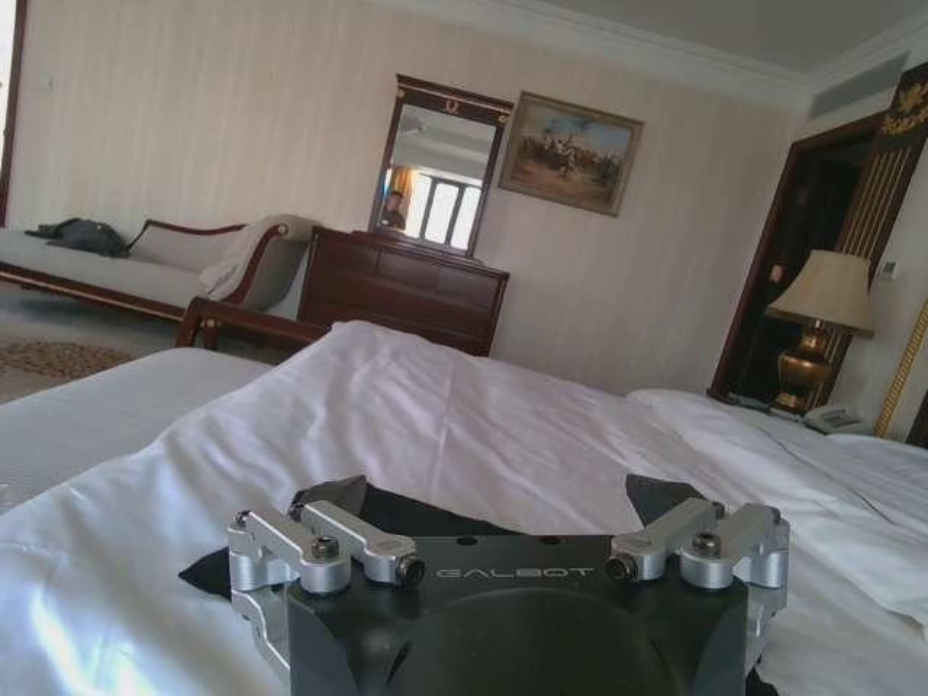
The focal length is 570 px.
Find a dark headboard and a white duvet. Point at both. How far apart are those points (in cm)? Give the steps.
Dark headboard: pixel (411, 289), depth ≈ 329.7 cm
White duvet: pixel (524, 450), depth ≈ 103.3 cm
Offset in the image plane ≈ 69.8 cm
Depth offset = 329.7 − 103.3 = 226.4 cm
Straight-line distance = √(offset in the image plane² + depth offset²) = √(69.8² + 226.4²) = 236.9 cm
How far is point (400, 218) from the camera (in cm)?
365.0
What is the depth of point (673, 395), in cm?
177.9
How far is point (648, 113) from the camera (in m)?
3.57
